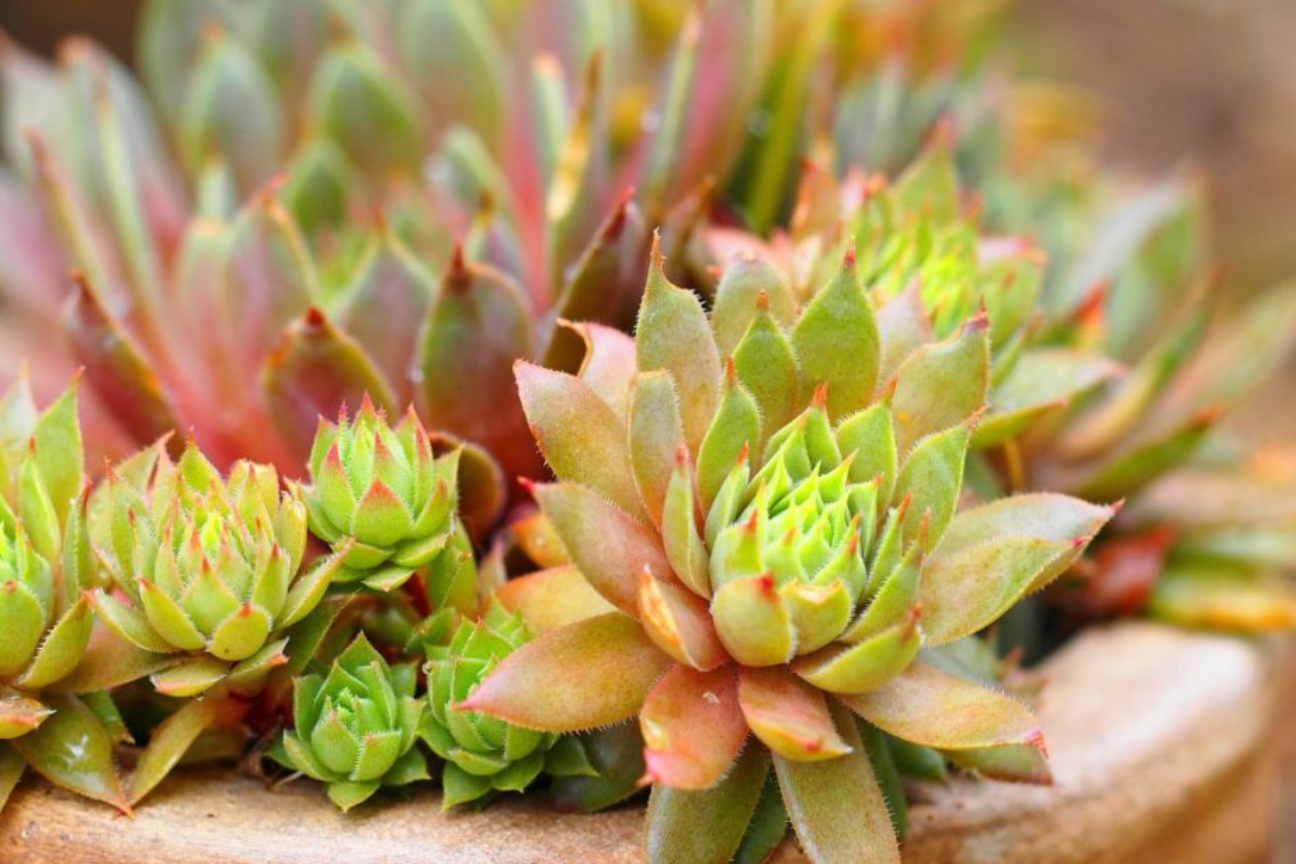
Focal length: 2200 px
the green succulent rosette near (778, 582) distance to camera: 8.5 in
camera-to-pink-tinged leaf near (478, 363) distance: 10.3 in
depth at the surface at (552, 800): 9.5 in
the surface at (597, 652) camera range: 8.9 in
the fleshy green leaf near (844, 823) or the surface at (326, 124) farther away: the surface at (326, 124)
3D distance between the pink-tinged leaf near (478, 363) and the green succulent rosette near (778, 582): 2.3 in
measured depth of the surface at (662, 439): 8.8 in
